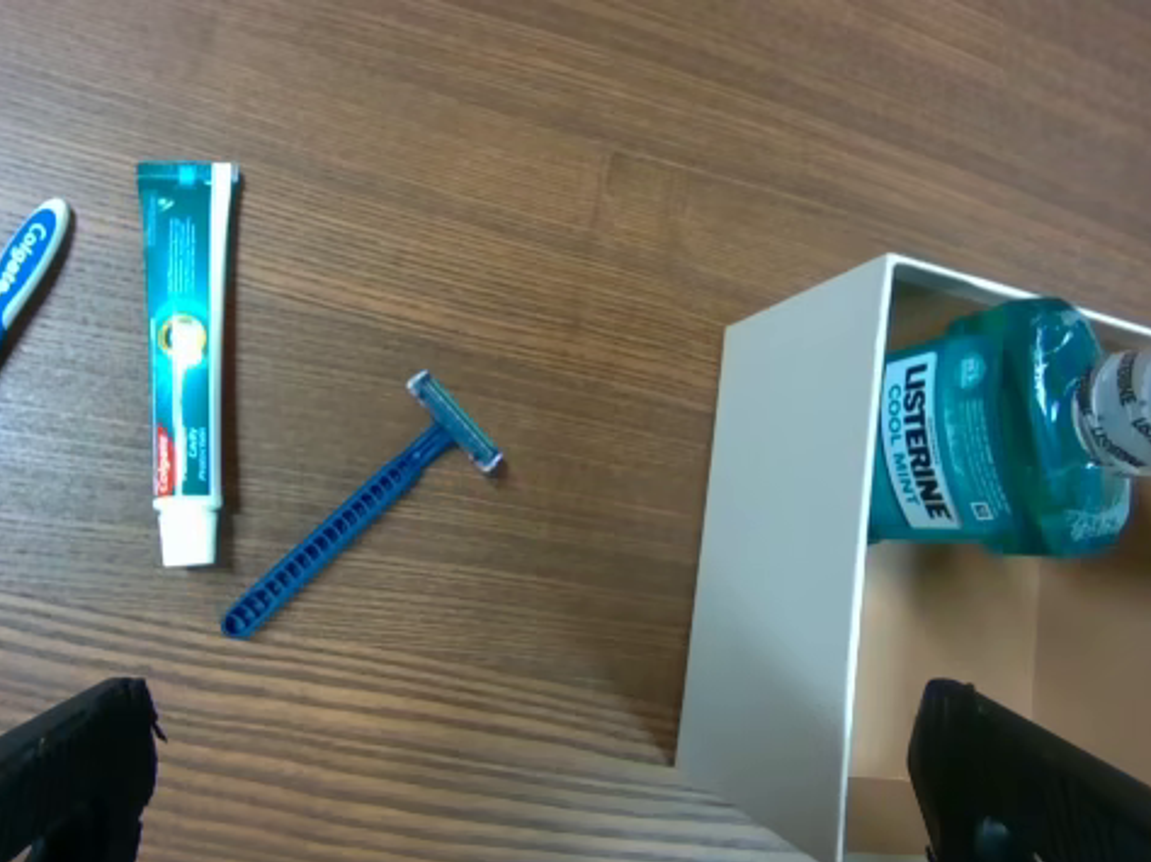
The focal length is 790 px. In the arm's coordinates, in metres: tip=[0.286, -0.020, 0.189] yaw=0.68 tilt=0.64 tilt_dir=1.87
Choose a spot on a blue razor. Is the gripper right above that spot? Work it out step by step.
Blue razor: at (452, 433)
Spot straight below the gripper: (383, 600)
Gap right in the picture ≈ 0.023 m
Gap up in the picture ≈ 0.061 m
Picture right, in the arm's axes = (cos(yaw), sin(yaw)) = (cos(0.68), sin(0.68)) = (0.778, 0.629)
Picture up, in the arm's axes = (-sin(yaw), cos(yaw)) = (-0.629, 0.778)
Move = gap right · picture right + gap up · picture up = 0.023 · (0.778, 0.629) + 0.061 · (-0.629, 0.778) = (-0.020, 0.062) m
Goal = tip + move = (0.286, -0.020) + (-0.020, 0.062) = (0.266, 0.042) m
Distance to move = √((-0.020)² + 0.062²) = 0.065 m
Lined up (within 0.02 m)? 0.065 ≥ 0.02, so no
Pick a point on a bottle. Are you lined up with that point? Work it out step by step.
Bottle: at (1025, 421)
Spot straight below the gripper: (383, 600)
Gap right in the picture ≈ 0.164 m
Gap up in the picture ≈ 0.056 m
Picture right, in the arm's axes = (cos(yaw), sin(yaw)) = (cos(0.68), sin(0.68)) = (0.778, 0.629)
Picture up, in the arm's axes = (-sin(yaw), cos(yaw)) = (-0.629, 0.778)
Move = gap right · picture right + gap up · picture up = 0.164 · (0.778, 0.629) + 0.056 · (-0.629, 0.778) = (0.092, 0.147) m
Goal = tip + move = (0.286, -0.020) + (0.092, 0.147) = (0.378, 0.127) m
Distance to move = √(0.092² + 0.147²) = 0.173 m
Lined up (within 0.02 m)? 0.173 ≥ 0.02, so no
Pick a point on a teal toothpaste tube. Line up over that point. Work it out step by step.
Teal toothpaste tube: at (183, 185)
Spot straight below the gripper: (383, 600)
Gap right in the picture ≈ -0.076 m
Gap up in the picture ≈ 0.145 m
Picture right, in the arm's axes = (cos(yaw), sin(yaw)) = (cos(0.68), sin(0.68)) = (0.778, 0.629)
Picture up, in the arm's axes = (-sin(yaw), cos(yaw)) = (-0.629, 0.778)
Move = gap right · picture right + gap up · picture up = -0.076 · (0.778, 0.629) + 0.145 · (-0.629, 0.778) = (-0.150, 0.065) m
Goal = tip + move = (0.286, -0.020) + (-0.150, 0.065) = (0.136, 0.045) m
Distance to move = √((-0.150)² + 0.065²) = 0.163 m
Lined up to begin with (within 0.02 m)? 0.163 ≥ 0.02, so no
